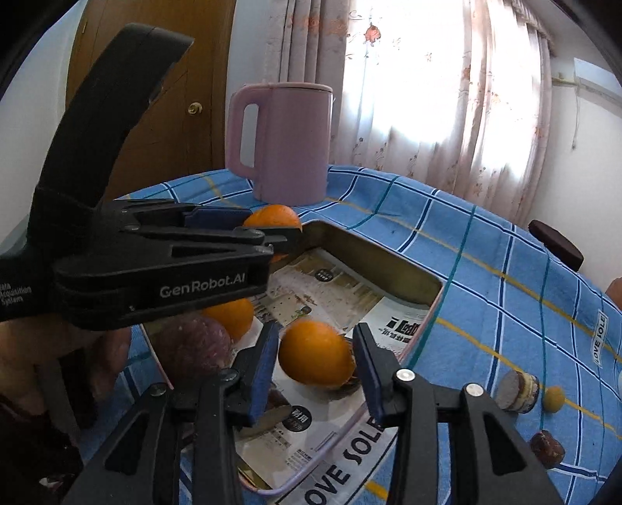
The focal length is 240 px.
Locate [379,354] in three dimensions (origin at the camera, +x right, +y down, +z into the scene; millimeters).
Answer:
(26, 34, 87)

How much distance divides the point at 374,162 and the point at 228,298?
114.1cm

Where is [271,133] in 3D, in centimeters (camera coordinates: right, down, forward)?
(-6.7, -21.5, 33.5)

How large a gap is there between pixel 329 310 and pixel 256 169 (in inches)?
11.40

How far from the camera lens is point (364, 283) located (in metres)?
0.237

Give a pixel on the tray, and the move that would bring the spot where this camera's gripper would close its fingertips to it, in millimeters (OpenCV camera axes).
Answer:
(373, 256), offset (56, -47, 93)

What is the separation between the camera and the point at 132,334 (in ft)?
0.504

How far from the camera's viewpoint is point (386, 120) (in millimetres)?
941

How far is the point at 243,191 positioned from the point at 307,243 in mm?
250

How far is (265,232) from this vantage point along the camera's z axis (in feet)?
0.438

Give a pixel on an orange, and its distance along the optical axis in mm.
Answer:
(316, 358), 103 mm

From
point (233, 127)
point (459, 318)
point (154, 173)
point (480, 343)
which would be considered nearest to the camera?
point (480, 343)

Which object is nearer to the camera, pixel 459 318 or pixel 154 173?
pixel 459 318

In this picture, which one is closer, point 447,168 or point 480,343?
point 480,343

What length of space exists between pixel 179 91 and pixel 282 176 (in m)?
0.810

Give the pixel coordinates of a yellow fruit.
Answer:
[554, 398]

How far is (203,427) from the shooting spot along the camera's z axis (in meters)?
0.049

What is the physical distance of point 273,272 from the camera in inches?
9.52

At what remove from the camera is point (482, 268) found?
280 mm

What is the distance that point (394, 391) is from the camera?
6.9 centimetres
